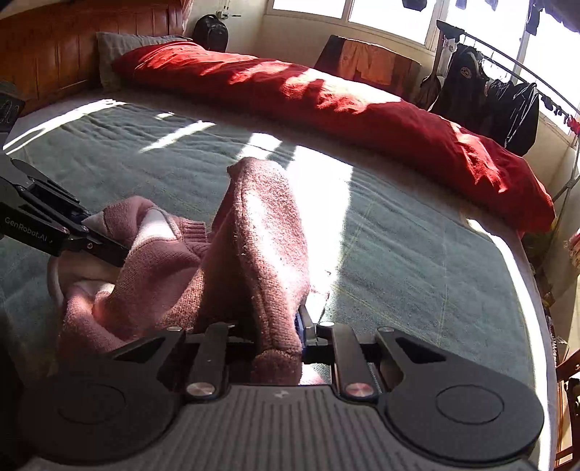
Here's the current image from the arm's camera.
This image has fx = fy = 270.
Input: Estimate the distance between the camera and the spot at (393, 215). Give it in inches. Just the number.
Output: 17.9
Input: depth of the spot at (259, 44)
Give it in inches. Just the number.
Output: 85.2
Input: what depth is the spot at (361, 374) at
Give it in inches. Just the number.
Output: 2.5
Input: How far back from the lens is the spot at (67, 244) in inches? Just the number.
Output: 5.5
Input: If you stretched a string from the spot at (259, 44) straight to the spot at (393, 215), how long would it be in inches? Just the number.
Output: 105.3
Input: please estimate depth for the spot at (278, 27)
Give it in inches. Just the number.
Output: 78.2
Input: The spot at (348, 196): more than 10 inches from the lens or not? Yes or no?
Output: yes
Input: From the camera, how far is the spot at (335, 153) in inches? Just the number.
Output: 24.2
